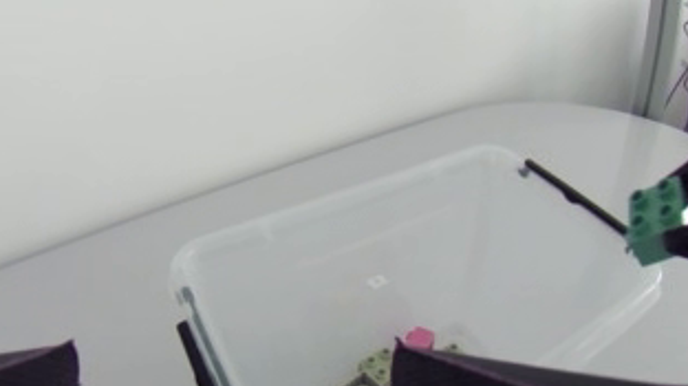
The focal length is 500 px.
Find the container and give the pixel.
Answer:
(320, 226)

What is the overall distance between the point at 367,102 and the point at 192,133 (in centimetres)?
28.3

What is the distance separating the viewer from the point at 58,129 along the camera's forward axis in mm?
521

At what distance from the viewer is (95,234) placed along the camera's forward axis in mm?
598

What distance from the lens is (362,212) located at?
1.180 feet

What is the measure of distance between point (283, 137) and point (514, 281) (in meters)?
0.41

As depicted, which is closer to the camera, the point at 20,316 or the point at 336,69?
the point at 20,316

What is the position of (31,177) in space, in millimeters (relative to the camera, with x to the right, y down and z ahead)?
(-377, -24, 525)

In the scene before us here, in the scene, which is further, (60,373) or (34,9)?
(34,9)

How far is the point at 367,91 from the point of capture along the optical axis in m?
0.77

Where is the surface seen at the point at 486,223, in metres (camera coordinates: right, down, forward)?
(0.125, 0.025, 0.425)

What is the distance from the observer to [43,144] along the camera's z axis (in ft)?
1.70

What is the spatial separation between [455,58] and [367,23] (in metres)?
0.21

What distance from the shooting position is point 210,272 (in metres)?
0.31

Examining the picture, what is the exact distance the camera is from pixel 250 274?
329mm

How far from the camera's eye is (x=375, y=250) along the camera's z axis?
1.245 ft

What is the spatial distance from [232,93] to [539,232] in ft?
1.40

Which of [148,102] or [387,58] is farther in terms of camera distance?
[387,58]
